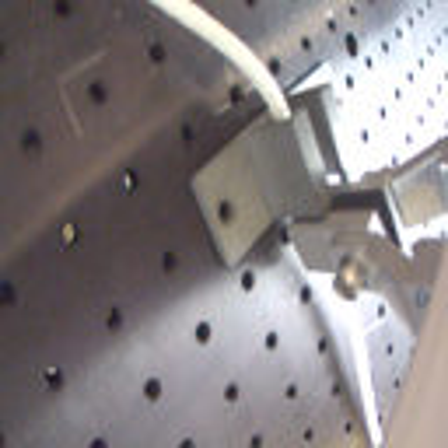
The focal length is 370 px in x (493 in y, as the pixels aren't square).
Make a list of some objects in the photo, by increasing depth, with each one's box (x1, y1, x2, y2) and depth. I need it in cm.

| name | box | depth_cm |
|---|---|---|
| white cable | [147, 0, 290, 122] | 12.0 |
| silver metal block | [192, 108, 329, 266] | 13.4 |

